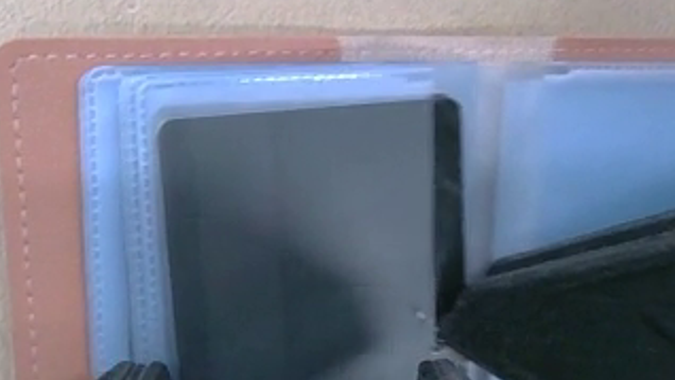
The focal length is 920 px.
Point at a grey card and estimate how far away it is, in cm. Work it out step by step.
Position in the image: (300, 185)
Edge pixels: (177, 354), (434, 337)
Size in the image = √((434 - 177)² + (354 - 337)²) = 258 px
True size ≈ 4.6 cm
Distance = focal length × true size / size in the image = 920 × 4.6 / 258 = 16.4 cm
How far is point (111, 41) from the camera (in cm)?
15.3
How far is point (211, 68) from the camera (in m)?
0.153
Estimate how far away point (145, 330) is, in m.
0.153
